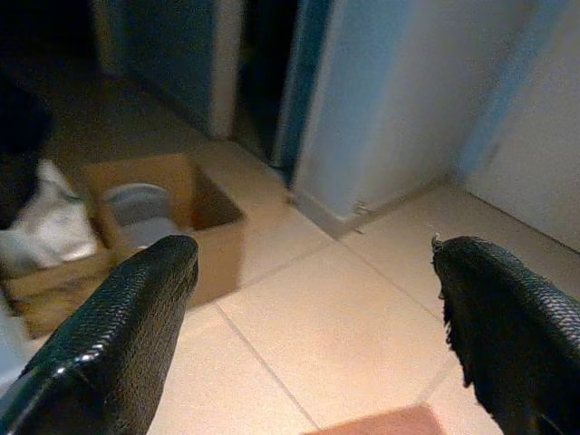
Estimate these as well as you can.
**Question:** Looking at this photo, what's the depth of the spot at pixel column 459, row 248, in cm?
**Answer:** 8.7 cm

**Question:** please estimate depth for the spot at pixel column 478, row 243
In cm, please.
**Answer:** 8.5 cm

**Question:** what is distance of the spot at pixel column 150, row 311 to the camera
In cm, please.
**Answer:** 6.7 cm

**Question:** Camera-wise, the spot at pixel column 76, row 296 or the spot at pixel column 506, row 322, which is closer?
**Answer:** the spot at pixel column 506, row 322

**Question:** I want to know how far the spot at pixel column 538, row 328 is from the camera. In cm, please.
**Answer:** 6.2 cm

